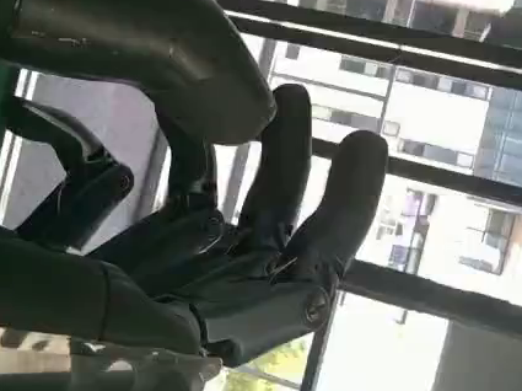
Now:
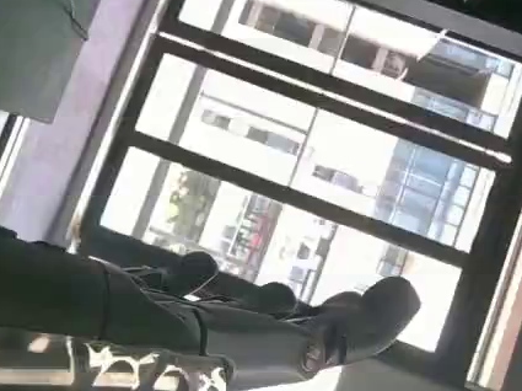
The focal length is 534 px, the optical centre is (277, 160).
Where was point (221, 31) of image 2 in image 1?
[284, 0]
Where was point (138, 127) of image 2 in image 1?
hidden
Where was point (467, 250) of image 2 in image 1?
out of view
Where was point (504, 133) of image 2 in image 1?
out of view
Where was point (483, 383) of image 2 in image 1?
out of view
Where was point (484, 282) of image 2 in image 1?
out of view
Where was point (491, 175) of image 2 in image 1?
out of view
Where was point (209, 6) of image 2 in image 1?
out of view
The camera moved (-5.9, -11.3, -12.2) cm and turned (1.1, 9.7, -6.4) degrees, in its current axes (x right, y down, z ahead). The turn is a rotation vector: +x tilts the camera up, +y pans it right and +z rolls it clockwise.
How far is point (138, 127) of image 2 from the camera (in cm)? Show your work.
Same point in image 1: hidden, so can't triangulate
Depth by eye ≈ 302.6 cm
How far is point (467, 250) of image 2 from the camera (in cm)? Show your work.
Same point in image 1: out of view, so can't triangulate
Depth by eye ≈ 270.9 cm
